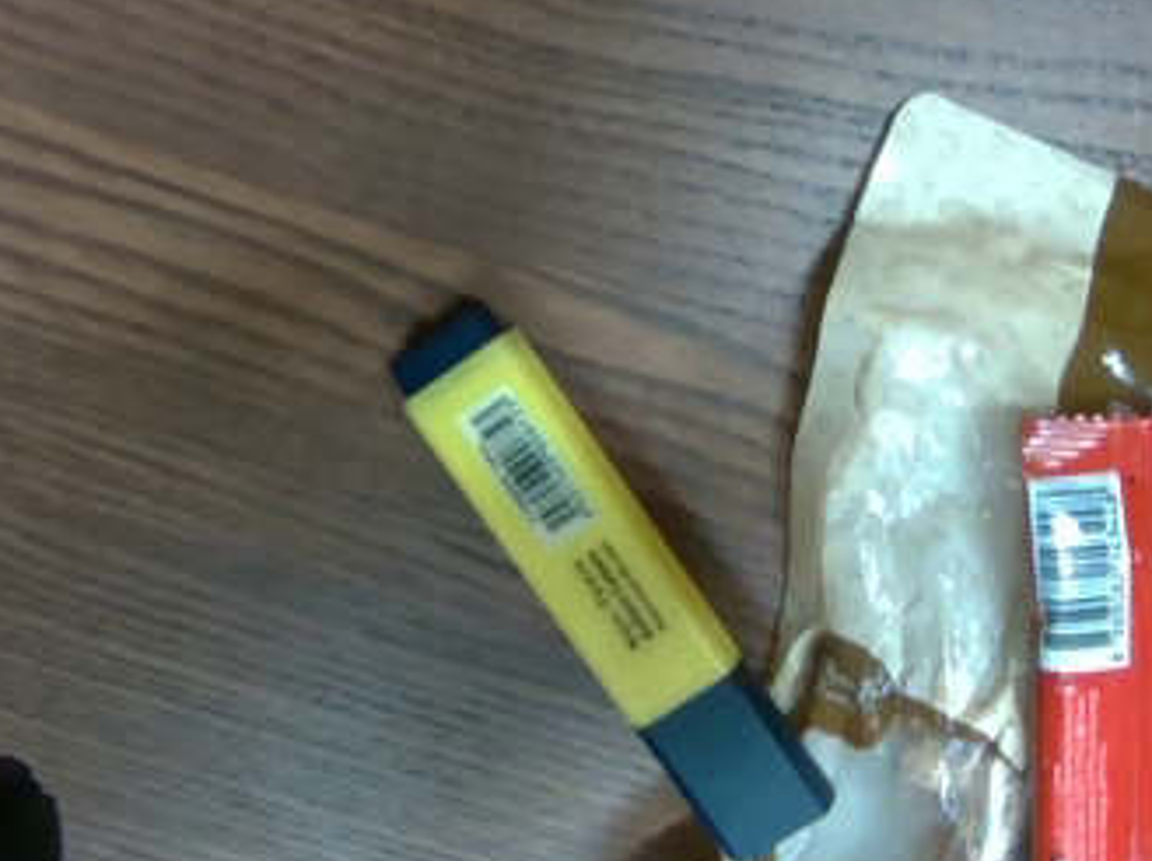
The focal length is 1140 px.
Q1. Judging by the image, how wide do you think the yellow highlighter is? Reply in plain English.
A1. 24 mm, roughly.

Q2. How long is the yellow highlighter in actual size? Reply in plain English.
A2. It's about 116 mm long.

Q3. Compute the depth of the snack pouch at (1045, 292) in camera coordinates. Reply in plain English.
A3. Roughly 203 mm.

